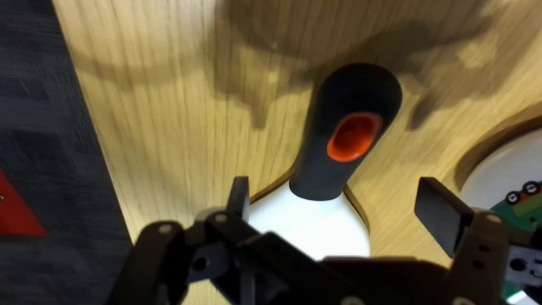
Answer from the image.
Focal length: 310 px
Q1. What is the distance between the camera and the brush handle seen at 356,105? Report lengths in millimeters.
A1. Approximately 143 millimeters

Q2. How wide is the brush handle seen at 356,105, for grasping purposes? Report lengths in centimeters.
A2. Approximately 3.8 centimeters

